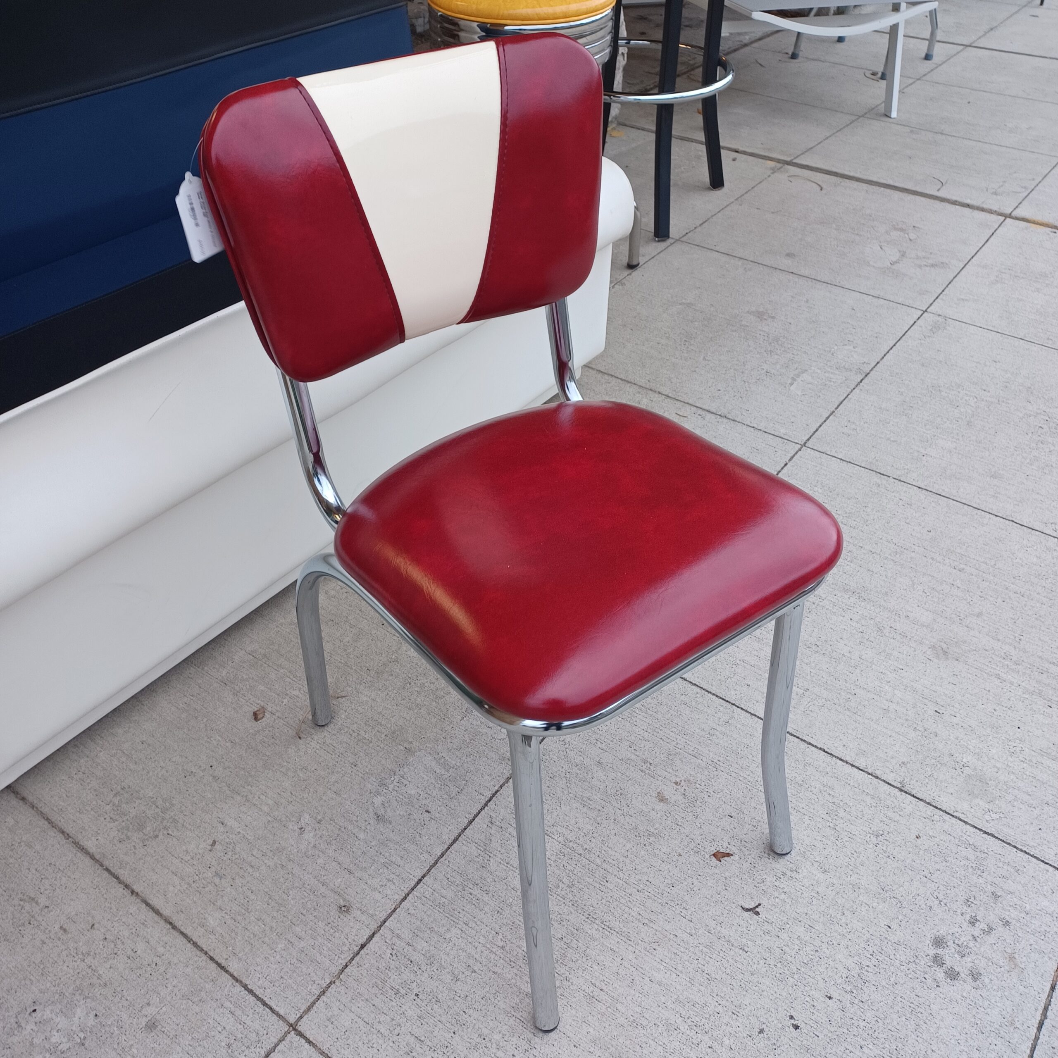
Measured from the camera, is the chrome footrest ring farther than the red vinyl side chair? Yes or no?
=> yes
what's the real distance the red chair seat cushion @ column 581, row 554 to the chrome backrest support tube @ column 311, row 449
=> 33 cm
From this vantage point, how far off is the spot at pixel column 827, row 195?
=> 331 cm
